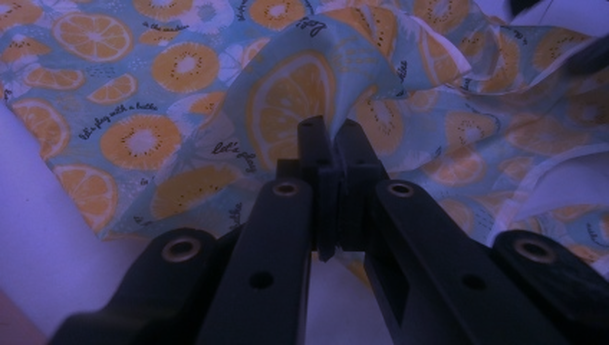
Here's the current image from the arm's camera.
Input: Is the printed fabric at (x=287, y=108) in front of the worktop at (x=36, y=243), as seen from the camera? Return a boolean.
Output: True
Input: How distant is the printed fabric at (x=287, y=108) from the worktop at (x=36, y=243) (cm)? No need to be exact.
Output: Approx. 16 cm
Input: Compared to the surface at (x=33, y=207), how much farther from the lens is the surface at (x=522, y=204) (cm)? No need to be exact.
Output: Approx. 3 cm
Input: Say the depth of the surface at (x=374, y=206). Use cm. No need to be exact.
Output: Approx. 8 cm
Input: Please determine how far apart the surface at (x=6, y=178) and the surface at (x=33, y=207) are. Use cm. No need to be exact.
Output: Approx. 3 cm
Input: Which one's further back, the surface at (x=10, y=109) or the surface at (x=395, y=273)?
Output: The surface at (x=10, y=109)
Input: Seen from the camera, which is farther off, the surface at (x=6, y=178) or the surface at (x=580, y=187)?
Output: The surface at (x=580, y=187)
